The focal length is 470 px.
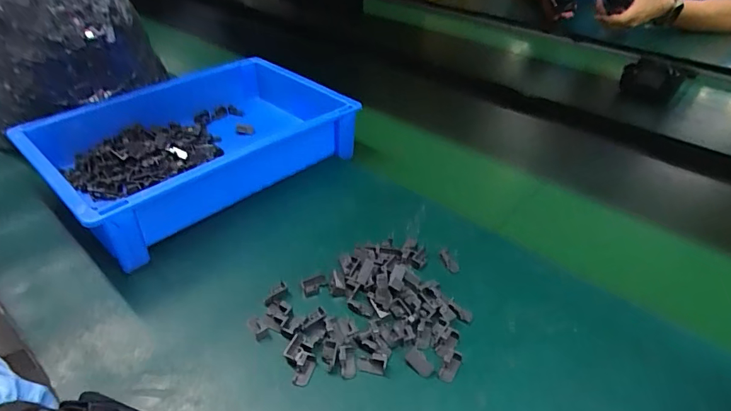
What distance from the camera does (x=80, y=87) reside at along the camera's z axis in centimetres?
50.5

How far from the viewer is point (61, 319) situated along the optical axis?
38.1 centimetres

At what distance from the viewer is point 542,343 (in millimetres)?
358

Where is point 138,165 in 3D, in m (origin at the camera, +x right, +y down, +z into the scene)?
(-0.244, -0.043, 0.503)

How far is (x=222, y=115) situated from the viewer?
0.621 m

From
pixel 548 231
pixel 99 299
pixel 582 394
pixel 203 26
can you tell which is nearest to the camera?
pixel 582 394

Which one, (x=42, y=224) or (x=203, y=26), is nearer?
(x=42, y=224)

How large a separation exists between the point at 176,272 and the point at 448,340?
24.6 cm

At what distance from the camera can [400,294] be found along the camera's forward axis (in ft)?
1.247

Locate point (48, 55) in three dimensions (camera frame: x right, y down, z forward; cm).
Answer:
(-32.1, -15.2, 47.4)

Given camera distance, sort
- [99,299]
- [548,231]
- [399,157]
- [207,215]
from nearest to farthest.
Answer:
[99,299]
[207,215]
[548,231]
[399,157]

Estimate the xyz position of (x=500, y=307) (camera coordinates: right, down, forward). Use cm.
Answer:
(11.1, 8.5, 38.8)

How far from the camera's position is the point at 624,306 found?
1.278 feet

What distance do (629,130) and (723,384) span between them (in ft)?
1.283

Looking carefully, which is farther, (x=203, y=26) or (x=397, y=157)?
(x=203, y=26)

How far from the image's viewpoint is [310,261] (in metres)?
0.420

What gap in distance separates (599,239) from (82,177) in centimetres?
54.6

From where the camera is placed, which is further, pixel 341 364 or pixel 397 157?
pixel 397 157

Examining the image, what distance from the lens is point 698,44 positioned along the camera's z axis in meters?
1.051

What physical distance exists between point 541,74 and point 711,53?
18.18 inches

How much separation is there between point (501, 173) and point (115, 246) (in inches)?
16.45

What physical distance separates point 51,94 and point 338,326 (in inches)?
15.86

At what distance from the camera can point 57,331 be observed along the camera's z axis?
371 mm
